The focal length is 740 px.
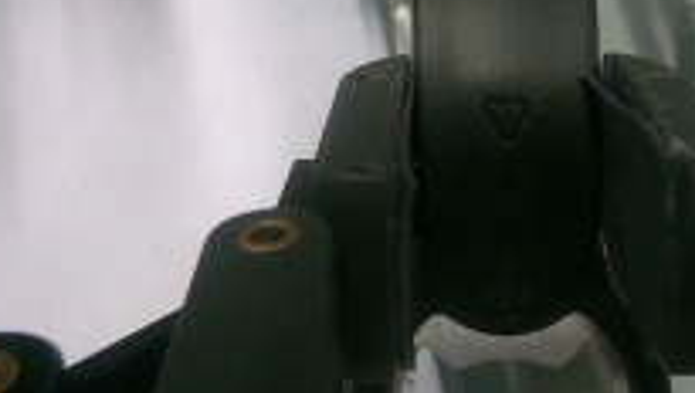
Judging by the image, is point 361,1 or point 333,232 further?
point 361,1

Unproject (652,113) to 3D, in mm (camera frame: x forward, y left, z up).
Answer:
(76, -33, 9)

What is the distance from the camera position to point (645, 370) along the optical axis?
84mm

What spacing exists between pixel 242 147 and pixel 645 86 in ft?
0.511

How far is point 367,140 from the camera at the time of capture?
7.9 cm

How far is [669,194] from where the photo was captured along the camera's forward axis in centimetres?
6.7

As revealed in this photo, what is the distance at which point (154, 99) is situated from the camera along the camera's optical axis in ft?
0.787

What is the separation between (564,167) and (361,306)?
0.099ft

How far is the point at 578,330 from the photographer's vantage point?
0.285 feet

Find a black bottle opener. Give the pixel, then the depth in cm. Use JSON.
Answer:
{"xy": [503, 69], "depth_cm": 9.1}

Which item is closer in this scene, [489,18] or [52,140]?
[489,18]

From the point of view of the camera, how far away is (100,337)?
23.0cm

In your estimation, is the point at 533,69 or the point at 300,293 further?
the point at 533,69

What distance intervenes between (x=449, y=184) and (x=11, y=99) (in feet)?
0.711

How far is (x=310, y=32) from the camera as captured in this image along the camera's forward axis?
0.731ft

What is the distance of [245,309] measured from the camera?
64 mm

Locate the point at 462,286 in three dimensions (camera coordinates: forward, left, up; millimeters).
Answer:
(85, -13, -10)

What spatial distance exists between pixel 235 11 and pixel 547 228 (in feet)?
0.566
